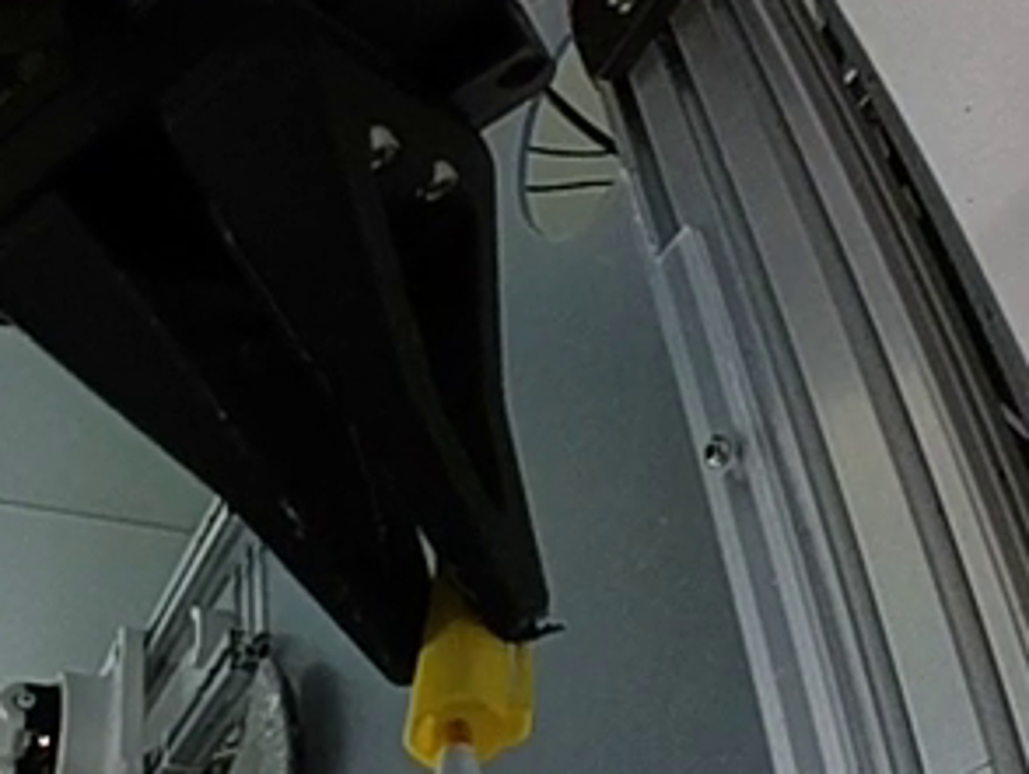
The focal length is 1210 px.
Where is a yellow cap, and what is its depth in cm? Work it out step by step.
Pixel: (477, 681)
Edge pixels: (416, 669), (534, 690)
Size in the image = sqrt((534 - 416)^2 + (690 - 669)^2) = 120 px
Actual size ≈ 1.5 cm
Distance from the camera = focal length * actual size / size in the image = 1210 * 1.5 / 120 = 15.1 cm
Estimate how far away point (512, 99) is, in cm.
18.4
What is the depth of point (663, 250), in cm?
40.5
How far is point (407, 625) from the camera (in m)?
0.157
